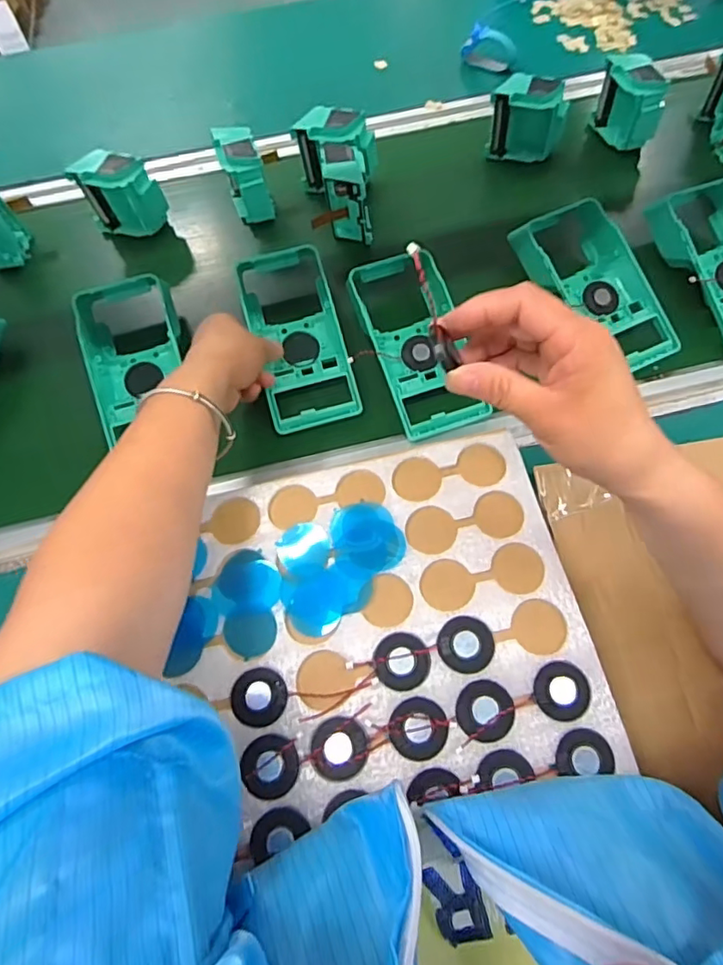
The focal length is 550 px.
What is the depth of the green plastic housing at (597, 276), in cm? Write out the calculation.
Edges: (549, 212), (644, 370)
True span: about 17.4 cm
Apparent span = sqrt((644 - 549)^2 + (370 - 212)^2) = 184 px
Depth = focal length * true span / apparent span = 550 * 17.4 / 184 = 52.0 cm
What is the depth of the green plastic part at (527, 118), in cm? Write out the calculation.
Edges: (526, 74), (526, 164)
True span: about 9.9 cm
Apparent span = 164 - 74 = 90 px
Depth = focal length * true span / apparent span = 550 * 9.9 / 90 = 60.5 cm
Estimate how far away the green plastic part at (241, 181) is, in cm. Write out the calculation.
Edges: (227, 127), (262, 224)
True span: about 11.1 cm
Apparent span = sqrt((262 - 227)^2 + (224 - 127)^2) = 103 px
Depth = focal length * true span / apparent span = 550 * 11.1 / 103 = 59.3 cm
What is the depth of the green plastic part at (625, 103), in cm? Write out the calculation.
Edges: (644, 54), (617, 151)
True span: about 11.2 cm
Apparent span = sqrt((644 - 617)^2 + (151 - 54)^2) = 101 px
Depth = focal length * true span / apparent span = 550 * 11.2 / 101 = 61.0 cm
